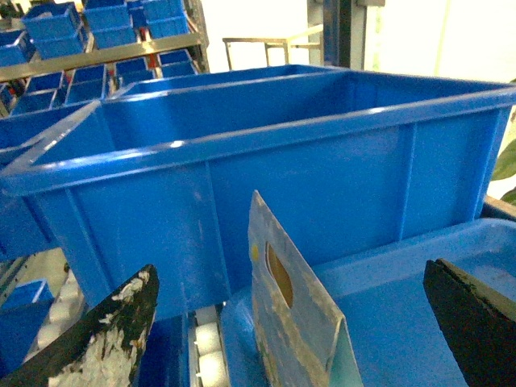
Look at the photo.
| the blue tray @ (x=385, y=344) along-axis offset from the fingertips | 103mm. |
| the blue bin @ (x=350, y=147) along-axis offset from the fingertips | 191mm. |
| the blue tray @ (x=385, y=344) side-to-side offset relative to the gripper | Right by 94mm. |
